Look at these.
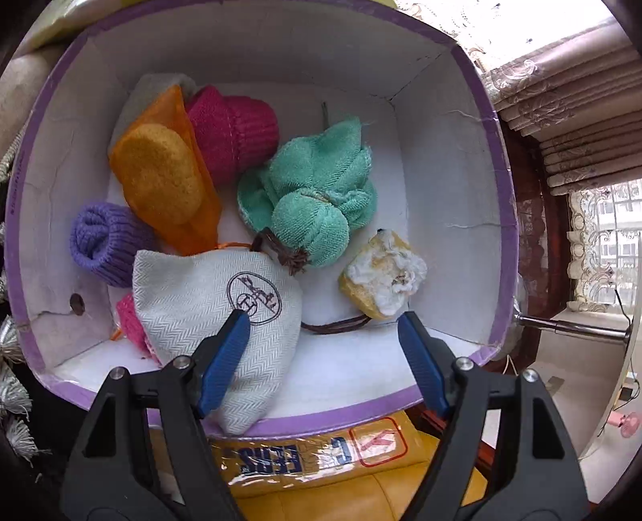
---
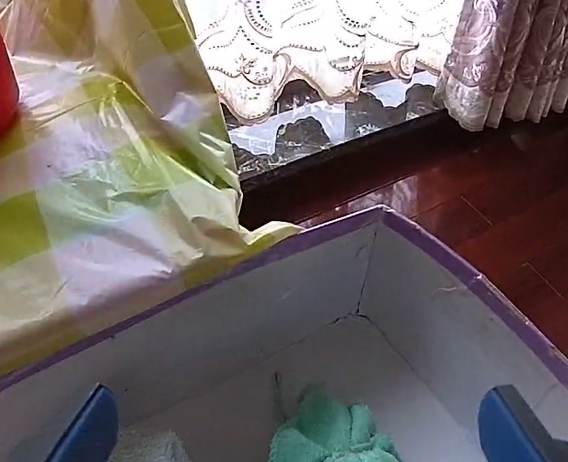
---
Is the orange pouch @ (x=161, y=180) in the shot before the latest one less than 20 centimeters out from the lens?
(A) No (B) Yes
B
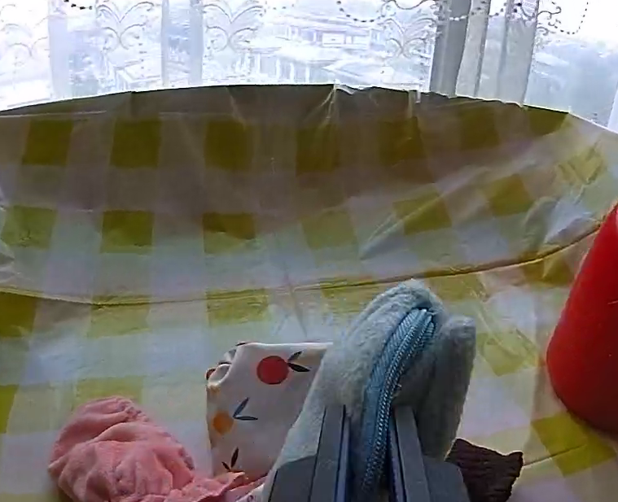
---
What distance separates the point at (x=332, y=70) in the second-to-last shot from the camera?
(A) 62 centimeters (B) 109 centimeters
B
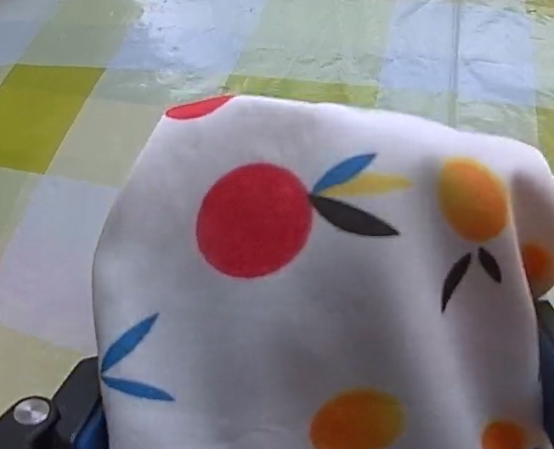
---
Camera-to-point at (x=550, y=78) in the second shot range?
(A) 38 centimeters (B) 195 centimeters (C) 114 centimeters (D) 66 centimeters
C
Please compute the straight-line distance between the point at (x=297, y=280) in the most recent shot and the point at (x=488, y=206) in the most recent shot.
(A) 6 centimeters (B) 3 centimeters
B
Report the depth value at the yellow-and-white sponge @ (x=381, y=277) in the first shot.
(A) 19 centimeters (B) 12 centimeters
A
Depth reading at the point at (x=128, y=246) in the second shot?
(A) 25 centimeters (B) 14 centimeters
A
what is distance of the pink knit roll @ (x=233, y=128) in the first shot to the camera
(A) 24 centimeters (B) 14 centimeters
B
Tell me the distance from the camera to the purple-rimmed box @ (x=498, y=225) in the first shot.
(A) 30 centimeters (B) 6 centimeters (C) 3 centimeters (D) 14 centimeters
D
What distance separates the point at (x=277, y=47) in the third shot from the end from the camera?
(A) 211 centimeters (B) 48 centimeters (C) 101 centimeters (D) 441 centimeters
C
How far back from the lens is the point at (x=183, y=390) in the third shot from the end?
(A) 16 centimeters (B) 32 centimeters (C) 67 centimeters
B
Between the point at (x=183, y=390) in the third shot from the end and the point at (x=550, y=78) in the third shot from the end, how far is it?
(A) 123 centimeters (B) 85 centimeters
A
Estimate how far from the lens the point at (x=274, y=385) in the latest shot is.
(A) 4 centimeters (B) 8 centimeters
B
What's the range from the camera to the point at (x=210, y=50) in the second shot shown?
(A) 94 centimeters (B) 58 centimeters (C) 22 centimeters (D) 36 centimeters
A
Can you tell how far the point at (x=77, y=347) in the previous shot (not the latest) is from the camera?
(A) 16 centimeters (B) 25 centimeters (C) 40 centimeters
C
